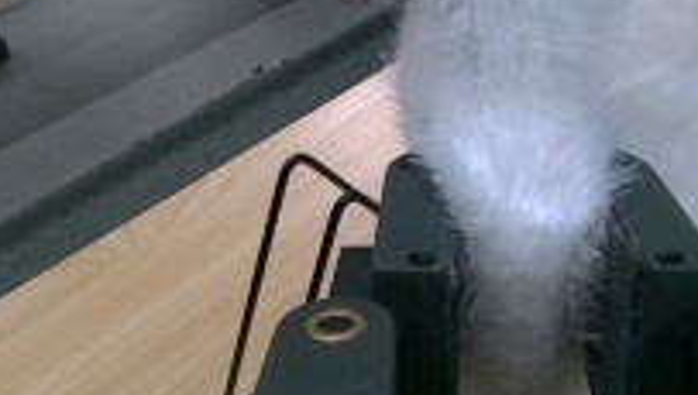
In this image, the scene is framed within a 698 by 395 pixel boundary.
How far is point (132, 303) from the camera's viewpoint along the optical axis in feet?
1.452

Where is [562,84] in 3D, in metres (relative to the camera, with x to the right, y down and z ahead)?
(0.025, -0.014, 0.086)

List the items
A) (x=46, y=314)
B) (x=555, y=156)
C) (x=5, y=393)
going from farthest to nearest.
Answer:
(x=46, y=314) > (x=5, y=393) > (x=555, y=156)

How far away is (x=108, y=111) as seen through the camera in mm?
1603

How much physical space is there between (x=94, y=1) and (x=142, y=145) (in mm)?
646

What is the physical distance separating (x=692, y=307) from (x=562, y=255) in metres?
0.020

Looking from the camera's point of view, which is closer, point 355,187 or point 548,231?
point 548,231

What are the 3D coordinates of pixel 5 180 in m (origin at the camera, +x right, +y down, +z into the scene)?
(-0.641, -0.035, 1.489)

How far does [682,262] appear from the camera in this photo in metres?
0.073

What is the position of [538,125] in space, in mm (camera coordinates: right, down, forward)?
(23, -9, 88)

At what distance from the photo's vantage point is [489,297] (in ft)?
0.304

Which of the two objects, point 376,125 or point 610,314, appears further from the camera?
point 376,125

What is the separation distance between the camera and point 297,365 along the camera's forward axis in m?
0.067

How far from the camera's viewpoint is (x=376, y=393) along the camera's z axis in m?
0.062

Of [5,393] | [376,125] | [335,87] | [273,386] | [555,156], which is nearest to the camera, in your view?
[273,386]

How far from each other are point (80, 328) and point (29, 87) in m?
1.422

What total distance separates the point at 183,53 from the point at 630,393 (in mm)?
1741

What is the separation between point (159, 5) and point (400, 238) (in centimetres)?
194.5

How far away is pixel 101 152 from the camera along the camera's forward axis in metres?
1.506

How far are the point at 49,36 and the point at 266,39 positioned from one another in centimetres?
53.5

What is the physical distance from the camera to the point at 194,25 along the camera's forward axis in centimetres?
181.3

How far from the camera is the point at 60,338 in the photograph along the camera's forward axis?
1.422 ft

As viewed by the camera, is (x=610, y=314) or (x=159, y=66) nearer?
(x=610, y=314)
